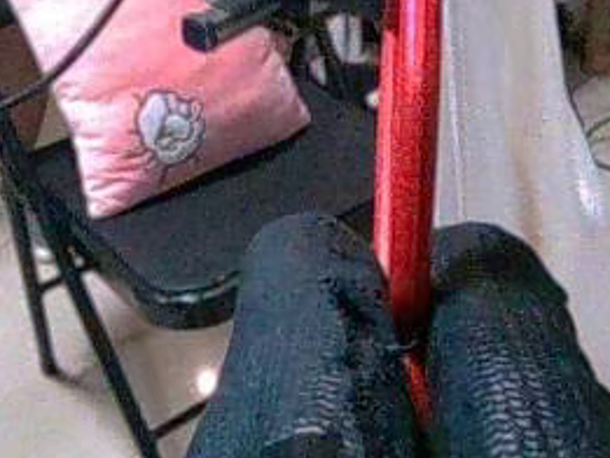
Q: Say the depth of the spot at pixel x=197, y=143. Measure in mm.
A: Roughly 936 millimetres
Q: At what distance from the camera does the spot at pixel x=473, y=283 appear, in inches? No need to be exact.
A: Roughly 3 inches
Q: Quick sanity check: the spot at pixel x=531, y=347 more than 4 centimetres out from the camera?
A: Yes
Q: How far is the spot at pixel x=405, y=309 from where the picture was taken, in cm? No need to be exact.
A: Roughly 8 centimetres
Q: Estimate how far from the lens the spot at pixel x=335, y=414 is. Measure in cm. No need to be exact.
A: Roughly 6 centimetres
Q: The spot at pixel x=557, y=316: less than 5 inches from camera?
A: Yes
